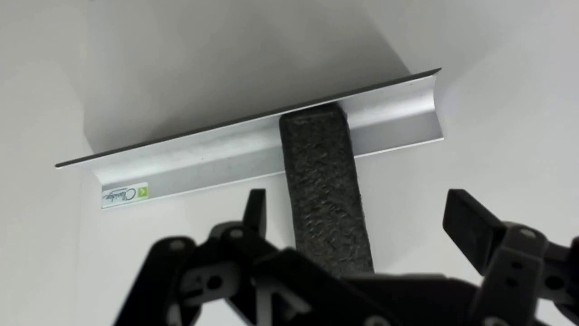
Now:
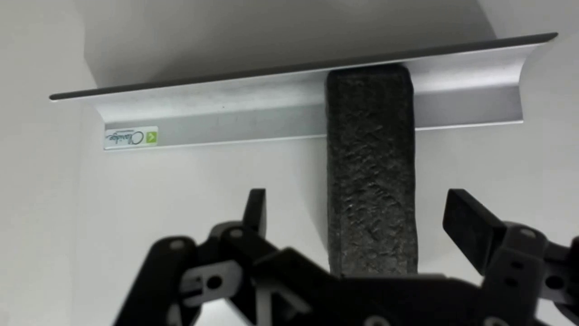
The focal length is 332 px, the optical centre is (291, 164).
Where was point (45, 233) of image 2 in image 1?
[48, 294]
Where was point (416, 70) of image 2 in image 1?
[350, 109]
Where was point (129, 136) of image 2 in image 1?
[123, 194]
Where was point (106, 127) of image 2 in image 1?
[103, 189]
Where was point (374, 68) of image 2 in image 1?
[314, 109]
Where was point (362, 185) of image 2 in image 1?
[317, 204]
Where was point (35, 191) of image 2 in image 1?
[39, 256]
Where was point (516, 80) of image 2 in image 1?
[433, 107]
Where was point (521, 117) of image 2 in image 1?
[441, 135]
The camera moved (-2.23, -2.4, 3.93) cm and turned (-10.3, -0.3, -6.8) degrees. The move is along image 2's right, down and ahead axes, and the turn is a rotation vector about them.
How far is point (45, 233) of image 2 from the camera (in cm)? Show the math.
Same point in image 1: (48, 294)
Lens distortion: small
With the camera's turn undone = (48, 294) rotated by (10.3, 0.3, 6.8) degrees = (52, 201)
Disparity in y = 201 − 233 = -32 px
Pixels from centre = 201 − 164 = 37 px
Depth = (focal length × move down − pixels from centre × move ahead) ÷ disparity = (332 × (-2.4) − 37 × 3.93) ÷ (-32) = (-796.8 − 145.41) ÷ (-32) = -942.21 ÷ (-32) = 29.4 cm
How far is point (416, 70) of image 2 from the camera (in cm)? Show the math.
Same point in image 1: (350, 109)
Lens distortion: small
With the camera's turn undone = (350, 109) rotated by (10.3, 0.3, 6.8) degrees = (365, 53)
Disparity in x = 365 − 416 = -51 px
Pixels from centre = 365 − 291 = 74 px
Depth = (focal length × move right − pixels from centre × move ahead) ÷ disparity = (332 × (-2.23) − 74 × 3.93) ÷ (-51) = (-740.36 − 290.82) ÷ (-51) = -1031.18 ÷ (-51) = 20.2 cm
